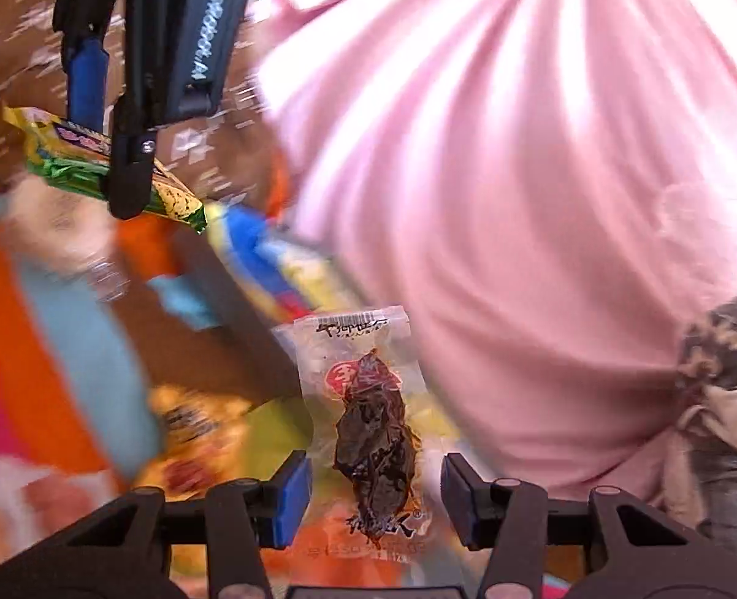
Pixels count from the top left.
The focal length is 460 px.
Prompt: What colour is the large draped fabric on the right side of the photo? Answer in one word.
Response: Pink

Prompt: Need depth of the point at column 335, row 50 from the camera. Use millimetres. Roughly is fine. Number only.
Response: 586

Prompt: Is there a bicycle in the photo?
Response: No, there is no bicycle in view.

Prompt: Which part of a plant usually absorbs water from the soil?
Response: The roots

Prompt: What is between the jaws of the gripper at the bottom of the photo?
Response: A clear packet of dark food

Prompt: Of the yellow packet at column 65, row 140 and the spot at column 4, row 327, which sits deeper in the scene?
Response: spot at column 4, row 327

